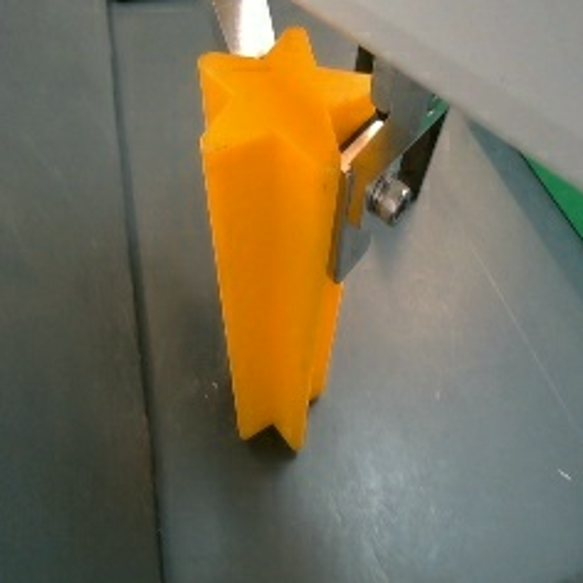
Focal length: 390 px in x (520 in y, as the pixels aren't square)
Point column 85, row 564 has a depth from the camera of 6.3 in.
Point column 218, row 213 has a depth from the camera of 4.7 in.
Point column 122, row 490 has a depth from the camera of 7.3 in.
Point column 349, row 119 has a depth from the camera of 4.9 in.
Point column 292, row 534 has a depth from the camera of 8.0 in.
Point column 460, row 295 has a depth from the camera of 11.0 in.
